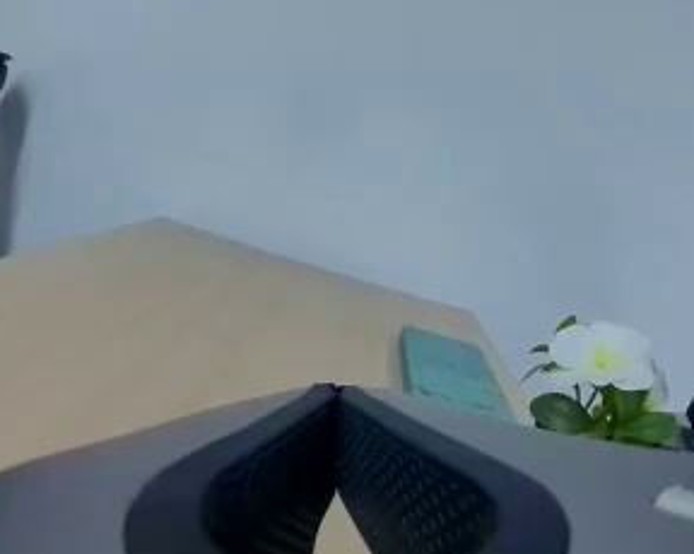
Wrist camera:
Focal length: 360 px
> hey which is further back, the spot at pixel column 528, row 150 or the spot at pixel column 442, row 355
the spot at pixel column 528, row 150
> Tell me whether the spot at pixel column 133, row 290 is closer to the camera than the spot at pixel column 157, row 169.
yes
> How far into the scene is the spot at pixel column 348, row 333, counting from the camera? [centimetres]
71.6 centimeters
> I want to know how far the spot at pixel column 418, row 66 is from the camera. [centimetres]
89.9 centimeters
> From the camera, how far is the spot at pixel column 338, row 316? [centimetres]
77.9 centimeters
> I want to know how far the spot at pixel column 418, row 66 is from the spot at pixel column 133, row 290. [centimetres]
90.1 centimeters
